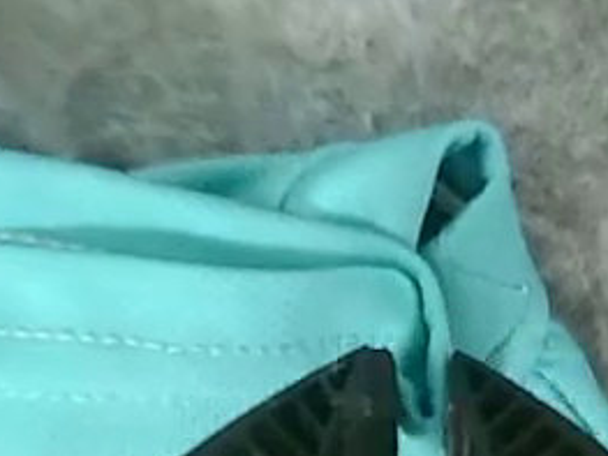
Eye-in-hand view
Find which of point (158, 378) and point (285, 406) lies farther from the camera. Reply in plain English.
Looking at point (158, 378) and point (285, 406), the one further back is point (158, 378).
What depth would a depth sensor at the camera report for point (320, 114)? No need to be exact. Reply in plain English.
The z-distance from the camera to point (320, 114) is 151 millimetres.
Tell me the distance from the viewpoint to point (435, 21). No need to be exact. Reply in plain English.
From where the picture was taken, point (435, 21) is about 142 millimetres away.
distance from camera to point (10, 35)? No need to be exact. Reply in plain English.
Point (10, 35) has a depth from the camera of 155 millimetres.
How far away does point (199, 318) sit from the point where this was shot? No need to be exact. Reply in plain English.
Relative to the camera, point (199, 318) sits at a depth of 142 millimetres.
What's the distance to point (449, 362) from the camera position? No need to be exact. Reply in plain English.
The camera sees point (449, 362) at a depth of 133 millimetres.
